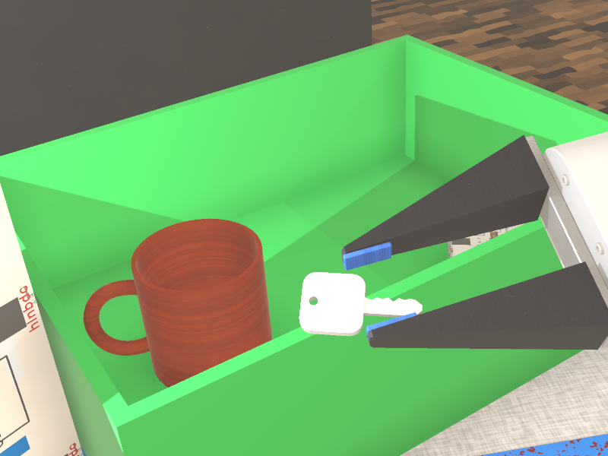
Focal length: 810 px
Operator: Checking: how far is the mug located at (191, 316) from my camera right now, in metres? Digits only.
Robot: 0.493
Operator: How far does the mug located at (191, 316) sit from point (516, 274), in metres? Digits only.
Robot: 0.194
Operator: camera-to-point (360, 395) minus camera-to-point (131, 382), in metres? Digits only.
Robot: -0.109
